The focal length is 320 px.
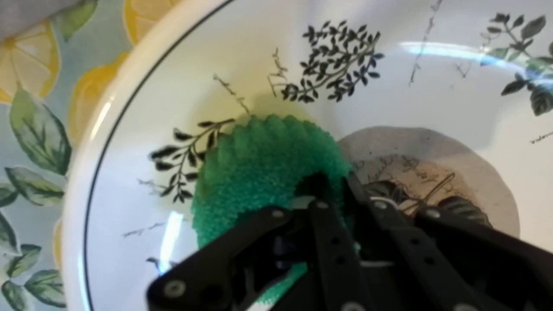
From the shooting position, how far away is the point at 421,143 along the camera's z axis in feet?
0.601

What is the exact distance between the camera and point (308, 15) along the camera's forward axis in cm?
14.3

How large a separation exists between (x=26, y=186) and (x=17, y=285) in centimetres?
8.4

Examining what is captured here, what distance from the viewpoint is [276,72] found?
16.5 centimetres

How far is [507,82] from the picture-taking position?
16.3 centimetres

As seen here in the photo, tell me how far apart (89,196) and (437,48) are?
18.4 centimetres

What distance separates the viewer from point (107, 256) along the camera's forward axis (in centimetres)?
16.4

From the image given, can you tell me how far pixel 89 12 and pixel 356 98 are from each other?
0.550ft

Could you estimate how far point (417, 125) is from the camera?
0.592ft

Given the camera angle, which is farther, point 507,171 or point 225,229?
point 507,171

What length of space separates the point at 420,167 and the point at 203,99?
0.129 m

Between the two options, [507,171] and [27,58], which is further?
[27,58]

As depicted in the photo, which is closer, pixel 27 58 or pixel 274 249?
pixel 274 249

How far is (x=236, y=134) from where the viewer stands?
6.42 inches

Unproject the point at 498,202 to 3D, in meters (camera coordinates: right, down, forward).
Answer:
(0.130, 0.027, 0.186)

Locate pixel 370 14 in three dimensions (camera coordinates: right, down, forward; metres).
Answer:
(0.043, -0.066, 0.147)

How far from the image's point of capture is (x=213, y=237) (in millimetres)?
150

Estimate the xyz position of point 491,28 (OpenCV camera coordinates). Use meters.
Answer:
(0.099, -0.059, 0.147)

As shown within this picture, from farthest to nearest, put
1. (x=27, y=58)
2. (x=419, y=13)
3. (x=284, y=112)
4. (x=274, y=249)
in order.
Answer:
(x=27, y=58) → (x=284, y=112) → (x=419, y=13) → (x=274, y=249)

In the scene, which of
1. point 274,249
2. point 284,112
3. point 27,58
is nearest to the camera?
point 274,249

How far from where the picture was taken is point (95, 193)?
148 millimetres

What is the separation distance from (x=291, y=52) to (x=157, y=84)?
66 millimetres

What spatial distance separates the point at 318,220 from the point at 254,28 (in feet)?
0.287
